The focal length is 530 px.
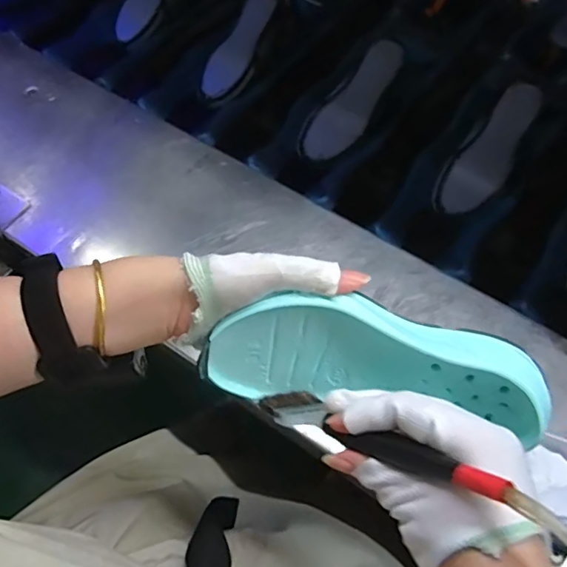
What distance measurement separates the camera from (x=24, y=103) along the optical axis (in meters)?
0.691

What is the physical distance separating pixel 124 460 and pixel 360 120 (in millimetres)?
503

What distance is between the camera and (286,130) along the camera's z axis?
0.708 metres

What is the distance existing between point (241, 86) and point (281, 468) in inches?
20.60

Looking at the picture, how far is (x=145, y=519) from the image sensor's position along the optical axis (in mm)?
435

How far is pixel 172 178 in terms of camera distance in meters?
0.631

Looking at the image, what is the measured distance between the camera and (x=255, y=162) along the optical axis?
0.697m

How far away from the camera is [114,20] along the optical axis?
82.4cm

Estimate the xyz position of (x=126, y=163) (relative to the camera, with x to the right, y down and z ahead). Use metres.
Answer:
(-0.187, -0.143, 0.636)

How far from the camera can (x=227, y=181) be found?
0.634 meters

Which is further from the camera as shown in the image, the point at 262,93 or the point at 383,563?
the point at 262,93

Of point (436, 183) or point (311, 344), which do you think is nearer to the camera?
point (311, 344)

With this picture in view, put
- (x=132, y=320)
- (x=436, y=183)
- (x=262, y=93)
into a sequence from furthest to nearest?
1. (x=262, y=93)
2. (x=436, y=183)
3. (x=132, y=320)

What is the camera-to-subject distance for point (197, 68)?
77.3cm

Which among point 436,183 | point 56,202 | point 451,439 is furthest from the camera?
point 436,183

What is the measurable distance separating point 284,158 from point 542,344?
1.275 ft

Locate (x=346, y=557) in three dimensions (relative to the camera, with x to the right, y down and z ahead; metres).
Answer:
(0.054, 0.236, 0.456)

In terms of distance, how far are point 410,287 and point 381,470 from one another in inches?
12.05

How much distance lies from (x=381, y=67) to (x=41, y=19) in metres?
0.595

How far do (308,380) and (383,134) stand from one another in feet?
1.502

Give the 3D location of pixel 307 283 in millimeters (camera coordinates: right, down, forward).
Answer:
(14, 0, 320)

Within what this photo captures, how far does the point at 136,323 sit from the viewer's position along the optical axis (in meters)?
0.323

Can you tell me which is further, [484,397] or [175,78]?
[175,78]
